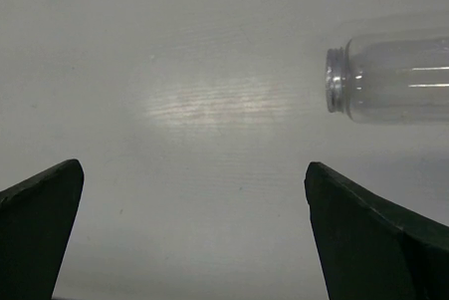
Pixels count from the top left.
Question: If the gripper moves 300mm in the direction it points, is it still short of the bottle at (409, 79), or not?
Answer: nope

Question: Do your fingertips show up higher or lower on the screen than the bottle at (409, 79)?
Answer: lower

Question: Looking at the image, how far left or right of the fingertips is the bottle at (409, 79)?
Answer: 177mm right

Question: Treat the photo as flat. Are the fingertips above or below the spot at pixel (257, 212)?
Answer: above

